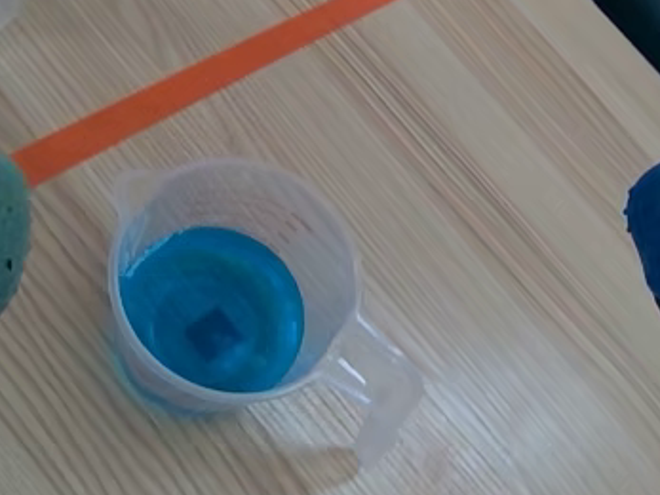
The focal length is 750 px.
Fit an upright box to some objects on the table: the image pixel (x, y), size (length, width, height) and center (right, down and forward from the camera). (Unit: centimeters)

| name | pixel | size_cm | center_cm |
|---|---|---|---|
| clear plastic measuring cup | [341, 351] | [17.7, 9.6, 8.4] | [-3.2, 3.3, 32.2] |

